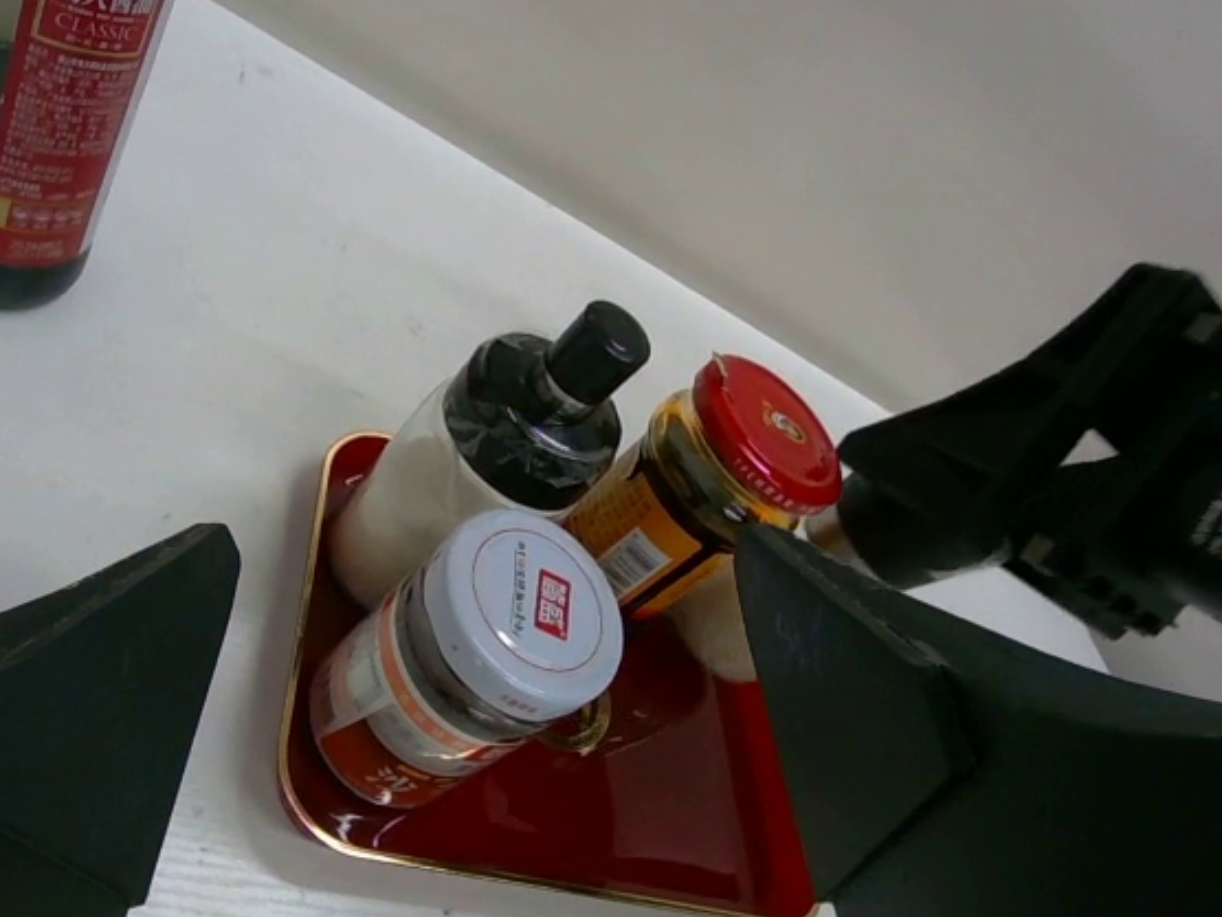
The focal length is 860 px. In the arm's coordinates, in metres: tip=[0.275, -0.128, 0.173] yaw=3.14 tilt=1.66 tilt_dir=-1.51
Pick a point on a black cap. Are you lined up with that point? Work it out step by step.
Black cap: pixel (598, 352)
Going straight down, the gripper lands at: (167, 841)
Error right in the image ≈ 0.048 m
Error up in the image ≈ 0.104 m
Image right, in the arm's axes = (cos(yaw), sin(yaw)) = (cos(3.14), sin(3.14)) = (-1.000, 0.002)
Image up, in the arm's axes = (-sin(yaw), cos(yaw)) = (-0.002, -1.000)
Move = error right × image right + error up × image up = 0.048 × (-1.000, 0.002) + 0.104 × (-0.002, -1.000) = (-0.048, -0.104) m
New position = tip + move = (0.275, -0.128) + (-0.048, -0.104) = (0.227, -0.232) m
Distance to move = √((-0.048)² + (-0.104)²) = 0.115 m
Lined up (within 0.02 m)? 0.115 ≥ 0.02, so no
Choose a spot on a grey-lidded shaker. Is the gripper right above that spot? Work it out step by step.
Grey-lidded shaker: pixel (480, 634)
Going straight down, the gripper lands at: (167, 841)
Error right in the image ≈ 0.040 m
Error up in the image ≈ 0.031 m
Image right, in the arm's axes = (cos(yaw), sin(yaw)) = (cos(3.14), sin(3.14)) = (-1.000, 0.002)
Image up, in the arm's axes = (-sin(yaw), cos(yaw)) = (-0.002, -1.000)
Move = error right × image right + error up × image up = 0.040 × (-1.000, 0.002) + 0.031 × (-0.002, -1.000) = (-0.040, -0.031) m
New position = tip + move = (0.275, -0.128) + (-0.040, -0.031) = (0.235, -0.159) m
Distance to move = √((-0.040)² + (-0.031)²) = 0.051 m
Lined up (within 0.02 m)? 0.051 ≥ 0.02, so no
